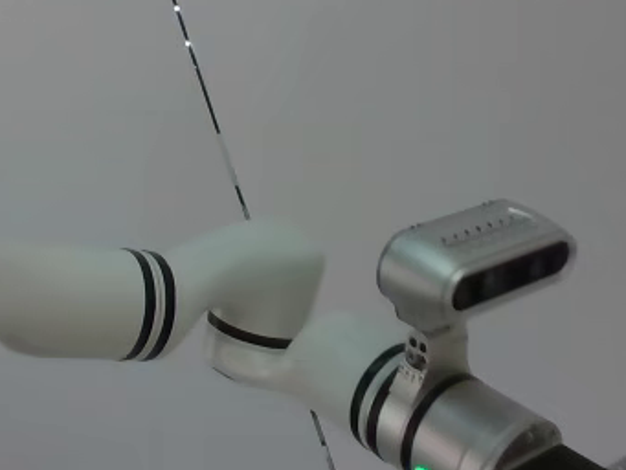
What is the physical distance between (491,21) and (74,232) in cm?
38.1

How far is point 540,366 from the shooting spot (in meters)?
0.93

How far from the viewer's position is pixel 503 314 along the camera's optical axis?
0.93m

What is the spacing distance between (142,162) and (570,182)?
352mm

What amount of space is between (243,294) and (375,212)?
1.133 ft

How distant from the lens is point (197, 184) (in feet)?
2.94

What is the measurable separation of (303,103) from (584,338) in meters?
0.30

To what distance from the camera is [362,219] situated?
914mm

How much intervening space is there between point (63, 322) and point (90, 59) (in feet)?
1.38

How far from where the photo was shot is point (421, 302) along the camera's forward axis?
511 millimetres

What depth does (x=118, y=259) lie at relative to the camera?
0.54m

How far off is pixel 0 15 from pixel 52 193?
5.82 inches

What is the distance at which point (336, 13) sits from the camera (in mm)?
909

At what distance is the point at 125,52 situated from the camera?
2.916 ft

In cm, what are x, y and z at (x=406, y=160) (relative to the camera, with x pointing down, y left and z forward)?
(-6.1, -7.7, 91.7)

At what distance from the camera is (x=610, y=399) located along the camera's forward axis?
938 millimetres

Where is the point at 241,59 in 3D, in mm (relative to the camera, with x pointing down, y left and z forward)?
(-143, 58, 902)

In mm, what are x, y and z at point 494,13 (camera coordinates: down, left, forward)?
(-182, -149, 921)
